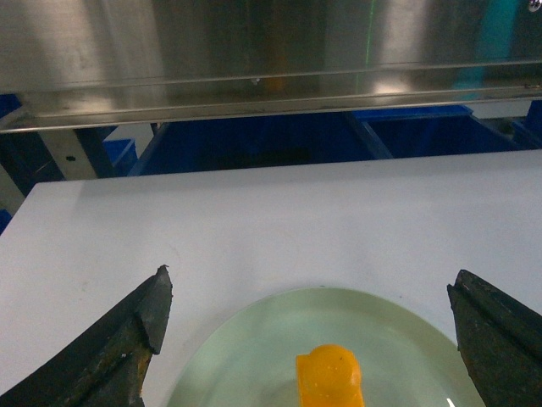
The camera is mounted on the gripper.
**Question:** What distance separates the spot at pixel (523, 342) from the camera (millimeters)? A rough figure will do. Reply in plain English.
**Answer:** 76 mm, roughly.

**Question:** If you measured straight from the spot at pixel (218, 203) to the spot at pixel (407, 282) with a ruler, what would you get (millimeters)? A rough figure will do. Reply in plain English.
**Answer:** Straight line: 174 mm.

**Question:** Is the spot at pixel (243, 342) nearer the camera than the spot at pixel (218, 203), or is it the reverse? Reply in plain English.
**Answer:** Should be the spot at pixel (243, 342).

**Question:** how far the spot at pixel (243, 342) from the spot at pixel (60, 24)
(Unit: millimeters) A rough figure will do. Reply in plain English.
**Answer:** About 241 mm apart.

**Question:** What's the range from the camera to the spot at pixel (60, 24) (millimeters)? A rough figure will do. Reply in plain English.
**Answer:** Approximately 226 mm.

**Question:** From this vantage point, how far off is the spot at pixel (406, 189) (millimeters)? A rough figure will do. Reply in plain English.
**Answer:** 329 mm from the camera.

